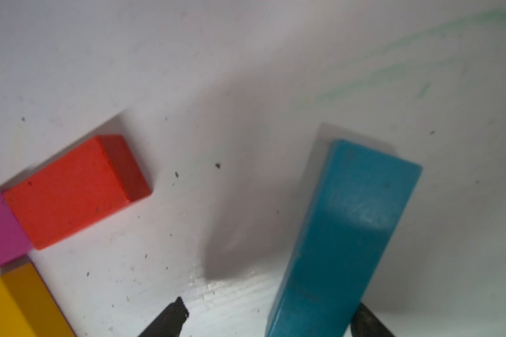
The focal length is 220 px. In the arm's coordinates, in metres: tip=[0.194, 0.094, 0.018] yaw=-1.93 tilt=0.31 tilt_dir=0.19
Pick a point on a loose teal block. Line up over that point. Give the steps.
Loose teal block: pixel (344, 253)
Where the gripper would land: (266, 296)
Gap right in the image ≈ 0.031 m
Gap up in the image ≈ 0.032 m
Image right, in the arm's axes = (cos(yaw), sin(yaw)) = (cos(-1.93), sin(-1.93)) = (-0.352, -0.936)
Image up, in the arm's axes = (-sin(yaw), cos(yaw)) = (0.936, -0.352)
Move = gap right * image right + gap up * image up = 0.031 * (-0.352, -0.936) + 0.032 * (0.936, -0.352) = (0.019, -0.040) m
Goal = tip + move = (0.194, 0.094) + (0.019, -0.040) = (0.213, 0.054) m
Distance to move = sqrt(0.019^2 + (-0.040)^2) = 0.044 m
Lined up before moving (within 0.02 m)? 0.044 >= 0.02, so no
